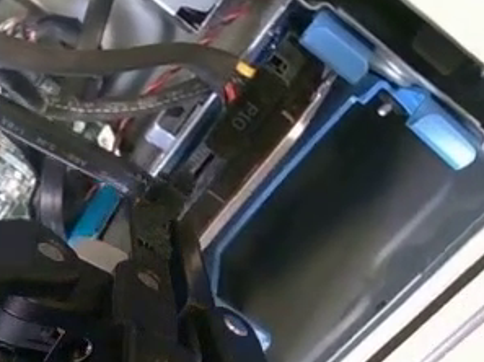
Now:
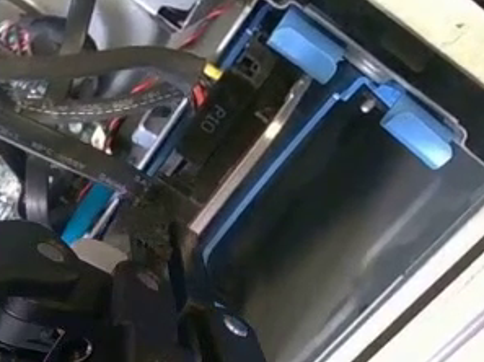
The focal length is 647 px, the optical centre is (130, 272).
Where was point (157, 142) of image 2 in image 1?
[177, 140]
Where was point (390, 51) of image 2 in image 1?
[419, 54]
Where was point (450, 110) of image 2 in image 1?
[473, 113]
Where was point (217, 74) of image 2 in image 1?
[250, 71]
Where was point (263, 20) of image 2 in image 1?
[294, 21]
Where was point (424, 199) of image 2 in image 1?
[436, 202]
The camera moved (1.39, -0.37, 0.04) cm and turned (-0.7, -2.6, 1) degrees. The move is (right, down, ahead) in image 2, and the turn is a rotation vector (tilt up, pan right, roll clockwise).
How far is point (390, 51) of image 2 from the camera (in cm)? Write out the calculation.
Same point in image 1: (419, 54)
Lens distortion: small
Without the rotation = (419, 54) rotated by (0.7, 2.6, -1) degrees = (452, 35)
Shift in x = 452 - 390 = 62 px
Pixels from centre = 452 - 130 = 322 px
Depth = (focal length · move right - pixels from centre · move ahead) / shift = (647 · 1.39 - 322 · 0.04) / 62 = (899.33 - 12.88) / 62 = 886.45 / 62 = 14.3 cm
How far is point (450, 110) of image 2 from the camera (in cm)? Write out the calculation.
Same point in image 1: (473, 113)
Lens distortion: small
Without the rotation = (473, 113) rotated by (0.7, 2.6, -1) degrees = (510, 94)
Shift in x = 510 - 450 = 60 px
Pixels from centre = 510 - 130 = 380 px
Depth = (focal length · move right - pixels from centre · move ahead) / shift = (647 · 1.39 - 380 · 0.04) / 60 = (899.33 - 15.2) / 60 = 884.13 / 60 = 14.7 cm
